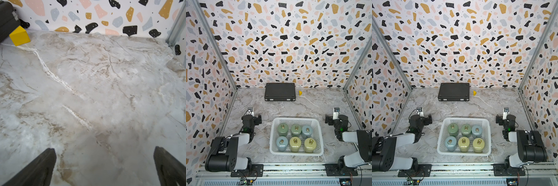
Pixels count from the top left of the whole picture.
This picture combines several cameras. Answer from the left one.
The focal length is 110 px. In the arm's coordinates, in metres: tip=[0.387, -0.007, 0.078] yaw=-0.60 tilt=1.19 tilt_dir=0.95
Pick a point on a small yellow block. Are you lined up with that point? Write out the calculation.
Small yellow block: pixel (20, 38)
Going straight down, the gripper lands at: (102, 166)
Error right in the image ≈ -0.237 m
Error up in the image ≈ 0.270 m
Image right, in the arm's axes = (cos(yaw), sin(yaw)) = (cos(-0.60), sin(-0.60)) = (0.825, -0.565)
Image up, in the arm's axes = (-sin(yaw), cos(yaw)) = (0.565, 0.825)
Move = error right × image right + error up × image up = -0.237 × (0.825, -0.565) + 0.270 × (0.565, 0.825) = (-0.043, 0.357) m
New position = tip + move = (0.387, -0.007) + (-0.043, 0.357) = (0.344, 0.350) m
Length of the move = √((-0.043)² + 0.357²) = 0.360 m
Lined up (within 0.02 m)? 0.360 ≥ 0.02, so no
